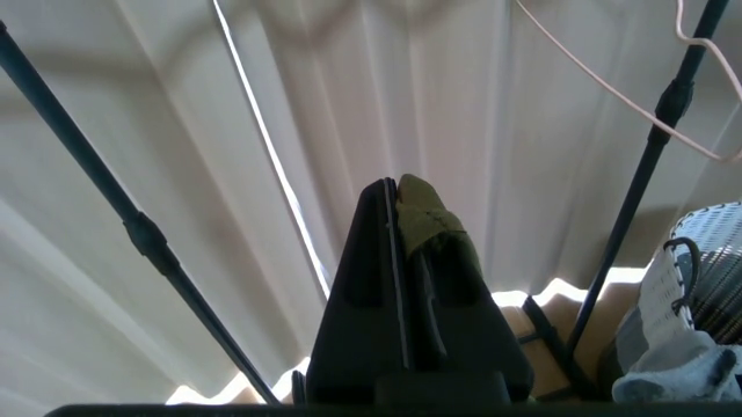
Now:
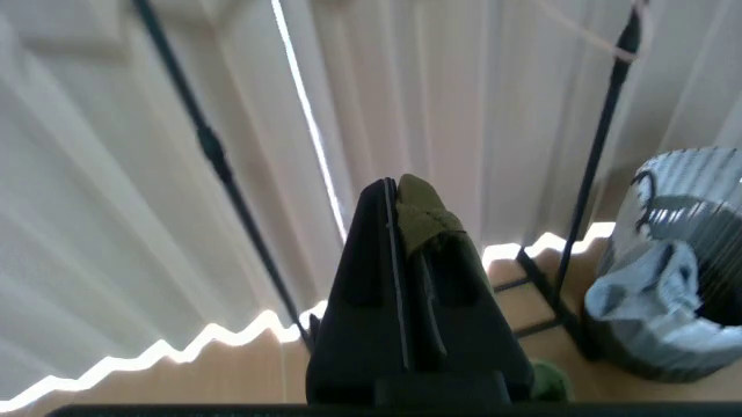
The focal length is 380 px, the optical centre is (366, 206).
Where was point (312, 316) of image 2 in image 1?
[296, 373]
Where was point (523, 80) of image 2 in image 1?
[537, 126]
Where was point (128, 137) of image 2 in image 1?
[58, 203]
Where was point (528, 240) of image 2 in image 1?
[536, 288]
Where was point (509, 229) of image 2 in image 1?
[515, 277]
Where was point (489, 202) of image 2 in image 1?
[495, 254]
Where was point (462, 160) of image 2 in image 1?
[464, 214]
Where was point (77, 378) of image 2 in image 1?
out of view
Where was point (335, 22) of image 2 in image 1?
[312, 65]
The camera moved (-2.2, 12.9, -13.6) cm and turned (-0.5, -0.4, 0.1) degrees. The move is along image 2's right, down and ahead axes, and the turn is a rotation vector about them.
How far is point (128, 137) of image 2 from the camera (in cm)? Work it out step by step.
Same point in image 1: (58, 203)
Lens distortion: small
Without the rotation = (58, 203) rotated by (0.5, 0.4, -0.1) degrees = (62, 200)
Shift in x = 62 - 128 = -66 px
Pixels from centre = 62 - 366 = -304 px
Depth = (focal length * move right - pixels from centre * move ahead) / shift = (380 * (-2.2) - (-304) * (-13.6)) / (-66) = (-836 - 4134.4) / (-66) = -4970.4 / (-66) = 75.3 cm
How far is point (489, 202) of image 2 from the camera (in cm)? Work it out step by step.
Same point in image 1: (495, 254)
Lens distortion: small
Without the rotation = (495, 254) rotated by (0.5, 0.4, -0.1) degrees = (498, 251)
Shift in y = 251 - 202 = 49 px
Pixels from centre = 251 - 206 = 45 px
Depth = (focal length * move down - pixels from centre * move ahead) / shift = (380 * 12.9 - 45 * (-13.6)) / 49 = (4902 - (-612)) / 49 = 5514 / 49 = 112.5 cm
